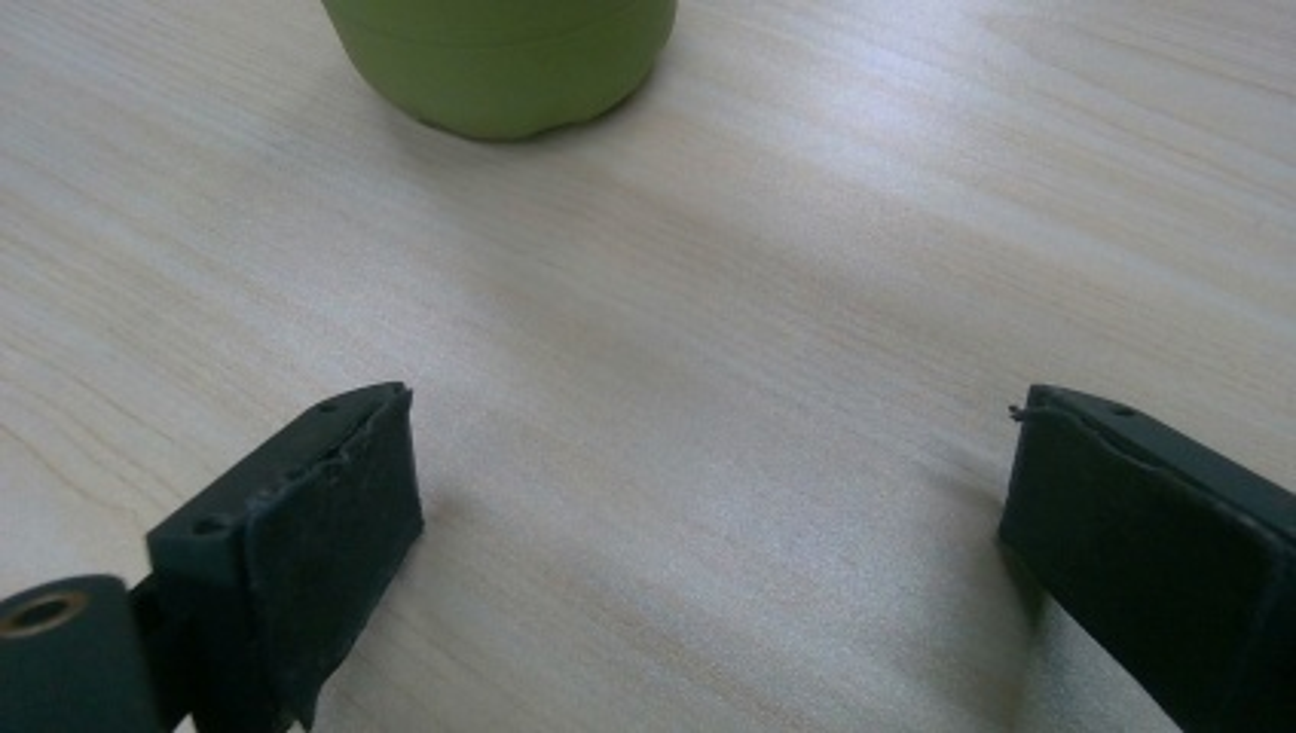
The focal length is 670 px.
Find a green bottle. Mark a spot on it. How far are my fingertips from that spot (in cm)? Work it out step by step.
Where the fingertips would meet: pixel (699, 404), depth ≈ 11.2 cm
Green bottle: pixel (502, 68), depth ≈ 11.7 cm
Ahead = object depth − fingertip depth = 11.7 − 11.2 = 0.5 cm
Right of the fingertips ≈ -3.4 cm
Down from the fingertips ≈ -5.9 cm
Total distance = √(ahead² + right² + down²) = √(0.5² + (-3.4)² + (-5.9)²) = 6.8 cm
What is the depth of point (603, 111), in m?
0.142
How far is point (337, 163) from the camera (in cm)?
13.6
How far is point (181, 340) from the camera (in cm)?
11.7
